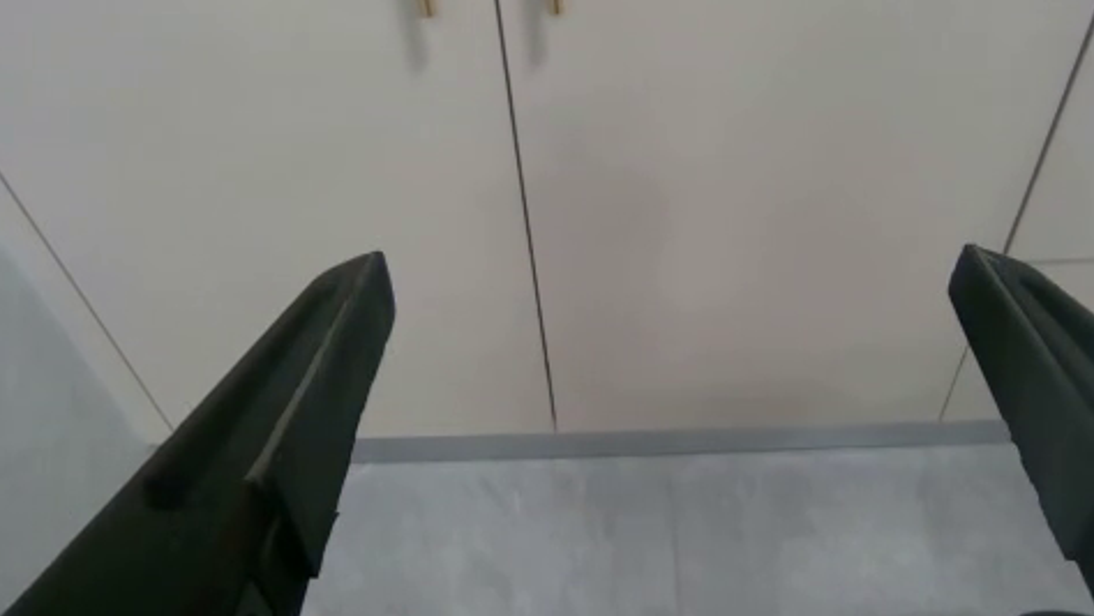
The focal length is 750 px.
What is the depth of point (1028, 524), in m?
0.80
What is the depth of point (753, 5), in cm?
48.3
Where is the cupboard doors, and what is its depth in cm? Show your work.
Location: (647, 139)
Endpoints: (527, 156), (1035, 156)
Span in pixels = 1035 − 527 = 508 px
Real span ≈ 38.3 cm
Distance = focal length × real span ÷ span in pixels = 750 × 38.3 ÷ 508 = 56.5 cm
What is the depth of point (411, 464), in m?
0.85
